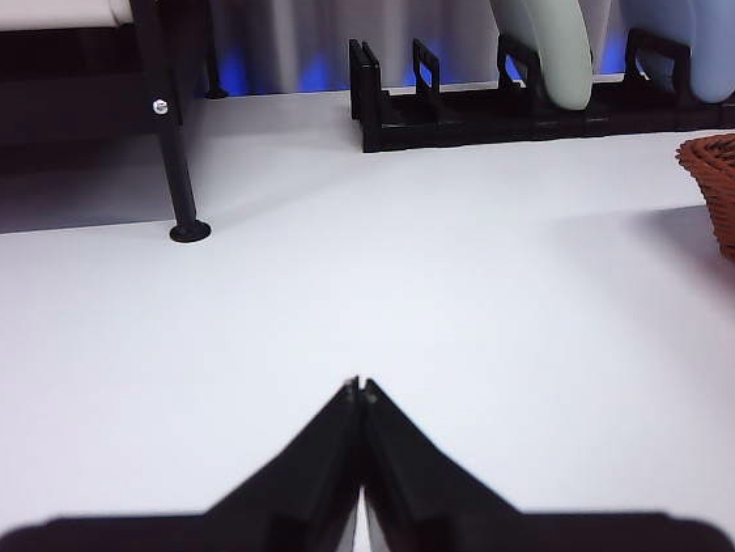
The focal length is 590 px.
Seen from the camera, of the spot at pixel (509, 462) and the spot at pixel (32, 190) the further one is the spot at pixel (32, 190).
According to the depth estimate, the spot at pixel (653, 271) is 368 mm from the camera.
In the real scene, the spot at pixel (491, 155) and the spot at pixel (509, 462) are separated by 349 mm, point to point.
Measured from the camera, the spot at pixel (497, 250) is 394 mm away.
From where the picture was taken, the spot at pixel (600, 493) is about 235 mm away.
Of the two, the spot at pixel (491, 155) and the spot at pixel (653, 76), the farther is the spot at pixel (653, 76).
